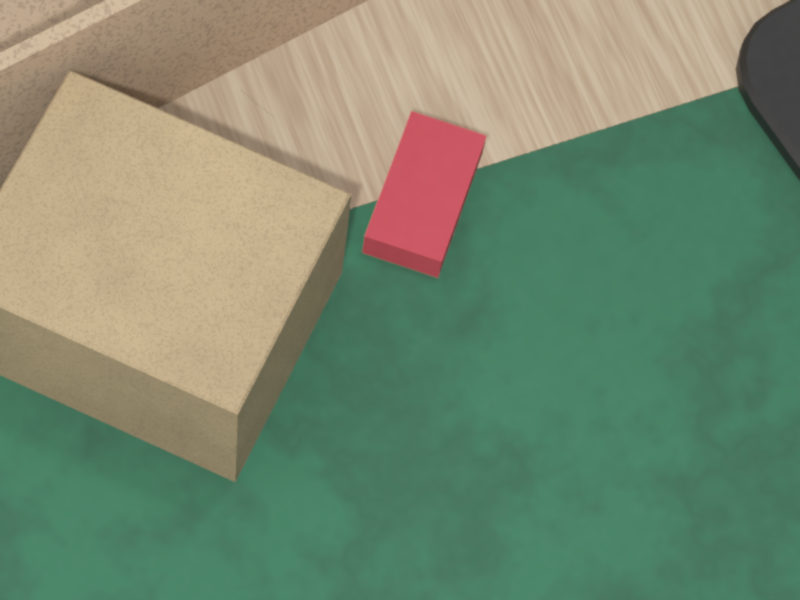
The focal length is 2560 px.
Find the distance between the block seen at (424,194) and the box seen at (161,272). Answer in centimetres. Use a full sentence.
The estimated distance from the box seen at (161,272) to the block seen at (424,194) is 10.7 cm.
Estimate, in the real 3D scene, the distance from the spot at (200,157) to the spot at (266,370). Answer in centimetres. Use a full sentence.
The 3D distance between the spot at (200,157) and the spot at (266,370) comes to 6.8 cm.
How much distance separates the camera from the block seen at (424,194), in centimetres? Use a full sentence.
Judging by eye, the block seen at (424,194) is 81.7 cm from the camera.
depth of the spot at (30,419)
Answer in centimetres. Use a full sentence.
Measured from the camera, the spot at (30,419) is 79.2 cm away.
Say the depth of the box seen at (161,272). Answer in centimetres. Use a full sentence.
Relative to the camera, the box seen at (161,272) sits at a depth of 74.9 cm.
Give me the direct distance from the spot at (154,346) to the spot at (30,419). Answer in centimetres. Use a full sentence.
Taking depth into account, the spot at (154,346) and the spot at (30,419) are 7.2 cm apart.
